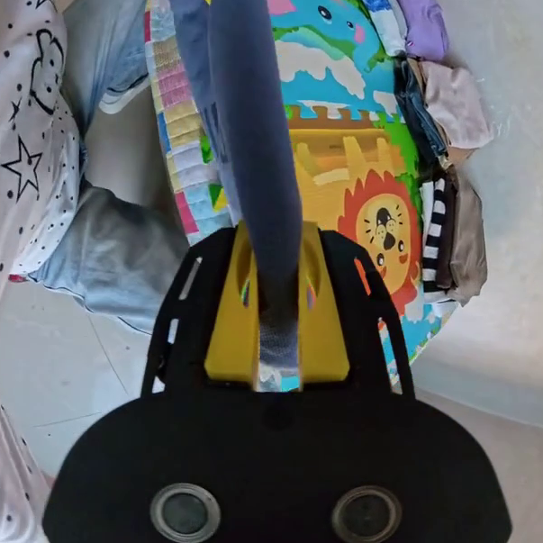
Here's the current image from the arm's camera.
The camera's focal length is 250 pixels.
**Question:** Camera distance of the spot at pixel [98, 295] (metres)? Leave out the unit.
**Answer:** 0.393

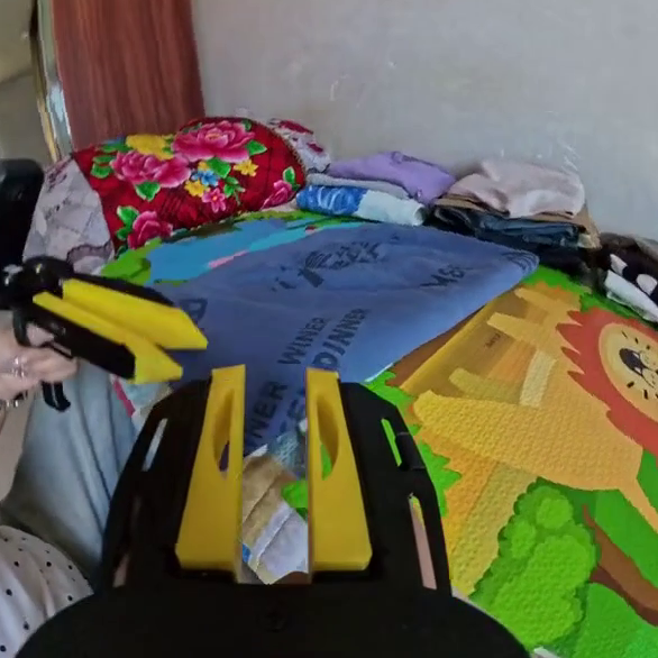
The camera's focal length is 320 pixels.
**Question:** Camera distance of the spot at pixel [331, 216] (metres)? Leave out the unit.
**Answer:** 0.841

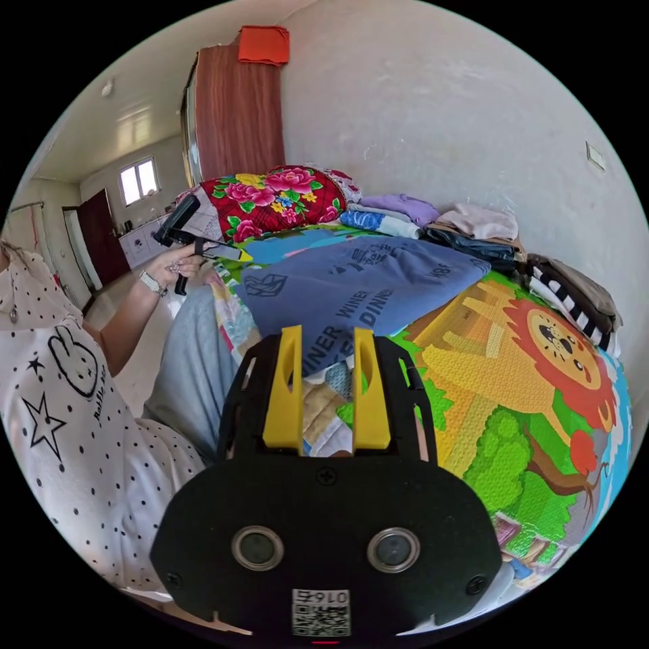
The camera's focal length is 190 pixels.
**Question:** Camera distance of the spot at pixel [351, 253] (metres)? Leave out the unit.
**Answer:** 0.449

